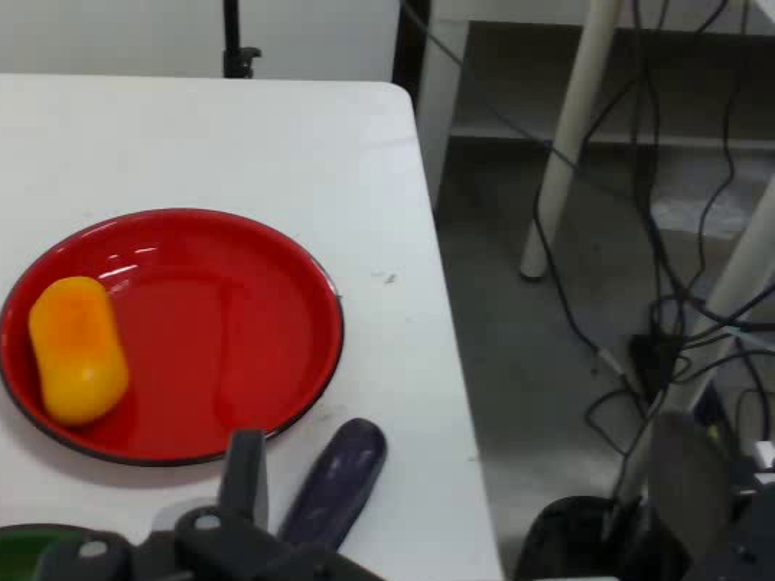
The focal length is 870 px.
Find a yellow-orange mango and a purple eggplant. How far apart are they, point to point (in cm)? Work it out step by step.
Yellow-orange mango: at (78, 351), depth: about 57.7 cm
Purple eggplant: at (336, 482), depth: about 53.5 cm
Offset in the image plane: about 18.7 cm
Depth offset = 57.7 - 53.5 = 4.2 cm
Total distance = sqrt(offset in the image plane^2 + depth offset^2) = sqrt(18.7^2 + 4.2^2) = 19.2 cm
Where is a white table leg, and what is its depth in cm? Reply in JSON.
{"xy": [567, 136], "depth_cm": 130.0}
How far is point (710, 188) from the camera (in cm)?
170.6
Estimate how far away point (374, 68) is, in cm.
131.5
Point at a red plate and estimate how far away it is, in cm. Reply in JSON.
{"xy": [228, 332], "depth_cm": 64.9}
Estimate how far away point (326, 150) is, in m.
0.809
